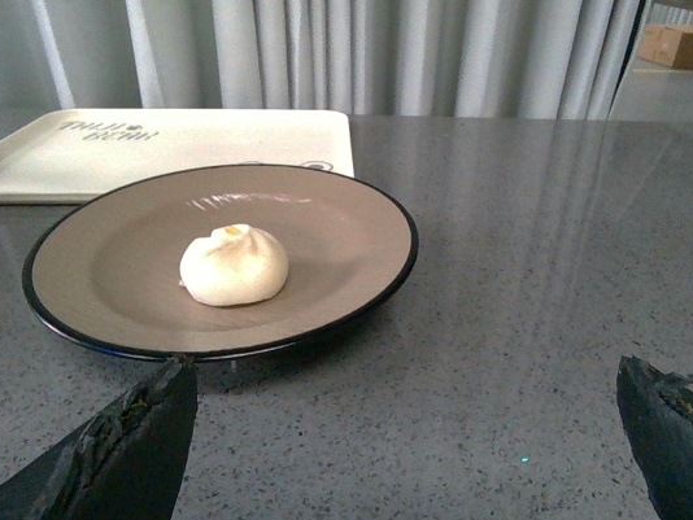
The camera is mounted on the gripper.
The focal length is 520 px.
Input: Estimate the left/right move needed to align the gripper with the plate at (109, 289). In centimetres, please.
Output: left: 15 centimetres
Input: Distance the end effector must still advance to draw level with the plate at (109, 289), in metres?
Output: approx. 0.16 metres
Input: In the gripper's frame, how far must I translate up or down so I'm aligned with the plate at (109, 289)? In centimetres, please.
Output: down: 9 centimetres
